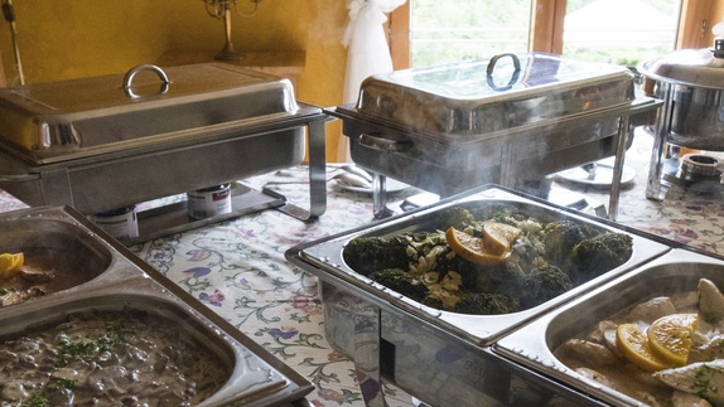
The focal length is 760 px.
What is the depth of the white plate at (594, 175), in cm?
227.7
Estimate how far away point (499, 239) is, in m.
1.145
